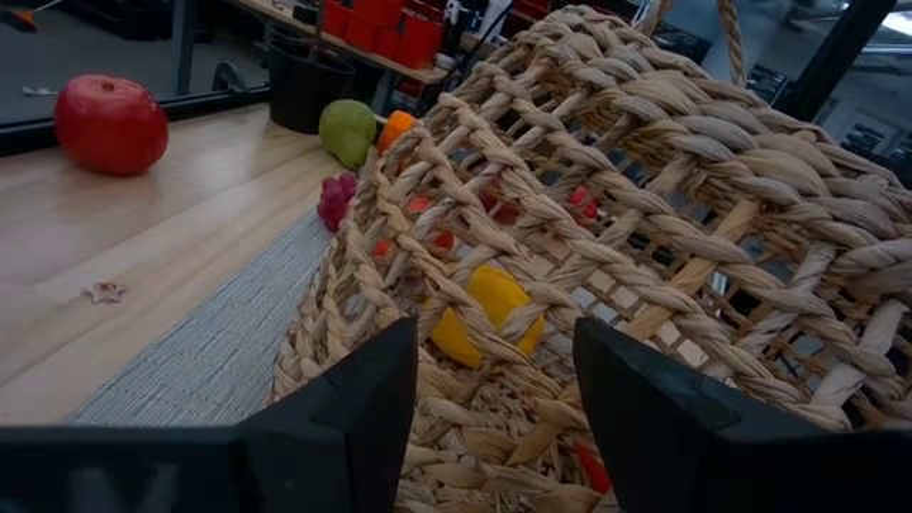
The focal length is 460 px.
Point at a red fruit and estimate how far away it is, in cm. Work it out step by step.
Pixel: (109, 114)
Endpoints: (111, 77), (111, 173)
Size in pixels = 173 − 77 = 96 px
Real size ≈ 8.1 cm
Distance = focal length × real size ÷ size in pixels = 460 × 8.1 ÷ 96 = 38.8 cm
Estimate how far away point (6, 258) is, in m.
0.285
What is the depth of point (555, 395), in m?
0.124
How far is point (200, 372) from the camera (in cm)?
26.2
